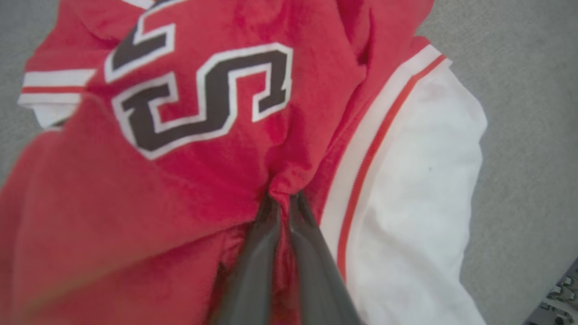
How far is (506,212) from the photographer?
0.470 ft

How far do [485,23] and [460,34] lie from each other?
0.028m

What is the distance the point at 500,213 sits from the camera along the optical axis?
0.143 metres

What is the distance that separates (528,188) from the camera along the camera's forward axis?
0.486ft

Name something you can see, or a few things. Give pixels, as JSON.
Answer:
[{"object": "white sleeve", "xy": [416, 180]}]

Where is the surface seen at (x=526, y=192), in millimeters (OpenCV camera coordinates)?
(167, 26, 147)

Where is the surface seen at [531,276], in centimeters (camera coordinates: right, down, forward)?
(17.0, 8.4, 14.3)

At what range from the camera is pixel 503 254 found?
0.462ft

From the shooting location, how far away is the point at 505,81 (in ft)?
0.505

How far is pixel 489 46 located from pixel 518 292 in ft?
0.576

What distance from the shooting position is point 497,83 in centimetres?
15.2

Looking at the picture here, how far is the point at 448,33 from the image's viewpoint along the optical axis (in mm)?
153

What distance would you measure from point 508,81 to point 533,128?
3.9cm

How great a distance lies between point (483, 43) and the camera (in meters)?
0.156

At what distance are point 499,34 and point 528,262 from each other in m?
0.168
